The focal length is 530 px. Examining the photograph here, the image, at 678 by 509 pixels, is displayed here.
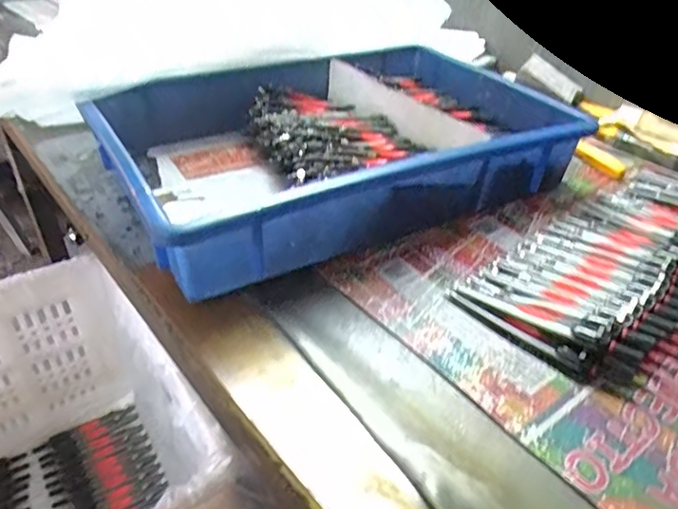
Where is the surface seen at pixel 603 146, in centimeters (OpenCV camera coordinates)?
(30.7, -12.5, 61.7)

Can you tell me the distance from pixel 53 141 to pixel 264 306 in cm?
34.0

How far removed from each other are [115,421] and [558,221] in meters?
0.599

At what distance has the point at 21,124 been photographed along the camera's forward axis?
0.589m

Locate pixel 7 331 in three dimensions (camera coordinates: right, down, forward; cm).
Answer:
(-36.2, 8.4, 57.9)

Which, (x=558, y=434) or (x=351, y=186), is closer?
(x=558, y=434)

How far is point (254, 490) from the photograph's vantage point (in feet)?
1.321

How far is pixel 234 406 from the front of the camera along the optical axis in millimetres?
321

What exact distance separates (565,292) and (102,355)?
1.839 ft

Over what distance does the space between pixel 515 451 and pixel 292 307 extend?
6.76 inches

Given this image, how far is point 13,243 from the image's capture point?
4.571 ft

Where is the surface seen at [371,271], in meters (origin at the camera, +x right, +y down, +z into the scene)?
(0.026, 0.013, 0.425)

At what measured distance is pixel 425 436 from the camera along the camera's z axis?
0.992 feet

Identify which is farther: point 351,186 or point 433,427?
point 351,186

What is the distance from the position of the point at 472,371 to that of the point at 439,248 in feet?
0.454

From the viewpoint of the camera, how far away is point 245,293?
0.388 m

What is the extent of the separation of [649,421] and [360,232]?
23.4 cm

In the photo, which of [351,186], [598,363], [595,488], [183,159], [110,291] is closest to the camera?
[595,488]

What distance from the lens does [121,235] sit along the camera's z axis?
441 millimetres

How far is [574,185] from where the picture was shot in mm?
559

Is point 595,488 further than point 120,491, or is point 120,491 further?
point 120,491

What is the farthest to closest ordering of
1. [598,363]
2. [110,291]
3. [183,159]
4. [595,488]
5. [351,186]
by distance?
1. [110,291]
2. [183,159]
3. [351,186]
4. [598,363]
5. [595,488]

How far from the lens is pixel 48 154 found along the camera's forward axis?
543 mm
